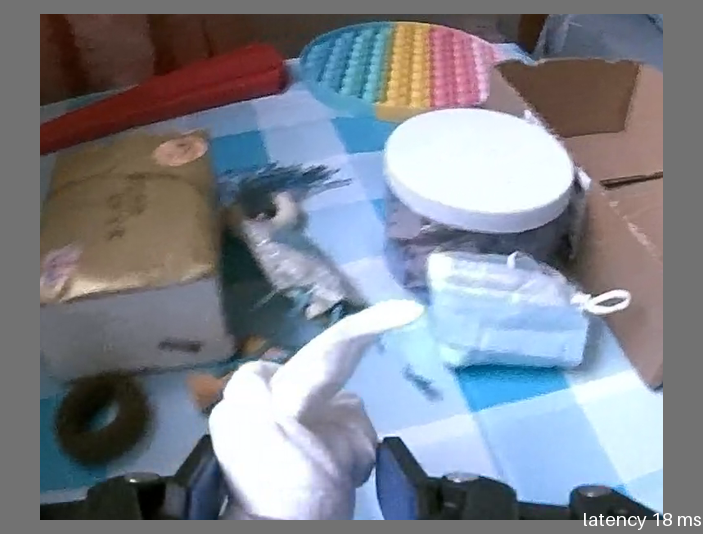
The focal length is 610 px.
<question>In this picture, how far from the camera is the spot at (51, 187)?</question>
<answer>30.2 cm</answer>
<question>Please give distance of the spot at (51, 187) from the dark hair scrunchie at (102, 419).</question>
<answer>13.1 cm</answer>
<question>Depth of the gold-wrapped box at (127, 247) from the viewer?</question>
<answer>26.1 cm</answer>
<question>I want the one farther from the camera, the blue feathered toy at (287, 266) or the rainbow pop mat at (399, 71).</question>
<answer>the rainbow pop mat</answer>
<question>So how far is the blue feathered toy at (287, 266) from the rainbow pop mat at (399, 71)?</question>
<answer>27.6 cm</answer>
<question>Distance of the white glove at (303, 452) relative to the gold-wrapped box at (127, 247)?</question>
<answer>17.3 cm</answer>
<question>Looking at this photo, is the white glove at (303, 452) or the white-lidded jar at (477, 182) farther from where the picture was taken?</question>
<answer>the white-lidded jar</answer>
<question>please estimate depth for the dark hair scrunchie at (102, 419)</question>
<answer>26.1 cm</answer>
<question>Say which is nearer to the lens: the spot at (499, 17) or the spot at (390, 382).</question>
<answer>the spot at (390, 382)</answer>
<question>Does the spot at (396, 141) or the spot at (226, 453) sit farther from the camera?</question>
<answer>the spot at (396, 141)</answer>
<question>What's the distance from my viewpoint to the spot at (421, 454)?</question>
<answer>25.2 cm</answer>
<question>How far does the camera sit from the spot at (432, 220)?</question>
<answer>28.1 cm</answer>
